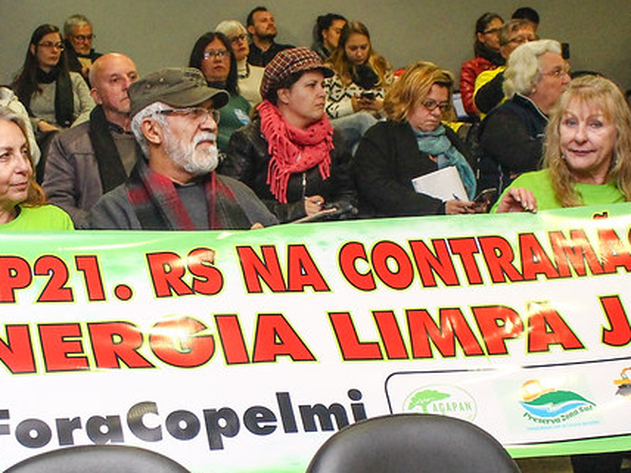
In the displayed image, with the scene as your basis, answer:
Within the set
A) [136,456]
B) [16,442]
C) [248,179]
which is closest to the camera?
[136,456]

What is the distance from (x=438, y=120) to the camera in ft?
16.8

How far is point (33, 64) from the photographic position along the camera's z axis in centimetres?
731

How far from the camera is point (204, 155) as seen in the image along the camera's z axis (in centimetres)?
367

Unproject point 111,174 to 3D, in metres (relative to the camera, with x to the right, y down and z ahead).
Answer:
(-0.75, -0.22, 4.57)

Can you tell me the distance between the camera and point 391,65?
394 inches

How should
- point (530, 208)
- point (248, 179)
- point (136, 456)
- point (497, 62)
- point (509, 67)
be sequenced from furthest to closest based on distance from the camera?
1. point (497, 62)
2. point (509, 67)
3. point (248, 179)
4. point (530, 208)
5. point (136, 456)

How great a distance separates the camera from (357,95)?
6.96 m

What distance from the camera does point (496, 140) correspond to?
5.47m

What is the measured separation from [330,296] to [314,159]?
160 cm

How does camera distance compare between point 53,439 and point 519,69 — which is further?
point 519,69

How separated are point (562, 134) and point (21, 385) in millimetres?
1849

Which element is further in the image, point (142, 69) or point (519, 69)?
point (142, 69)

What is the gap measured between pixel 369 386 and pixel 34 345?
833mm

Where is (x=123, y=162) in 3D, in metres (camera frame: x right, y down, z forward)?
(-0.71, -0.27, 4.63)

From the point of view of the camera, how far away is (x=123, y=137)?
15.4ft

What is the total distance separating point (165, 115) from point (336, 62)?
174 inches

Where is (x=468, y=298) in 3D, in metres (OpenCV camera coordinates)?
(0.41, 0.17, 3.32)

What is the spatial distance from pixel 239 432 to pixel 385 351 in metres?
0.45

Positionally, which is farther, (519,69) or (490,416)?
(519,69)

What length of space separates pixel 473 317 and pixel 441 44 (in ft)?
23.0

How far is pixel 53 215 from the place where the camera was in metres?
3.51

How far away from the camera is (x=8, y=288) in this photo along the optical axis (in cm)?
309
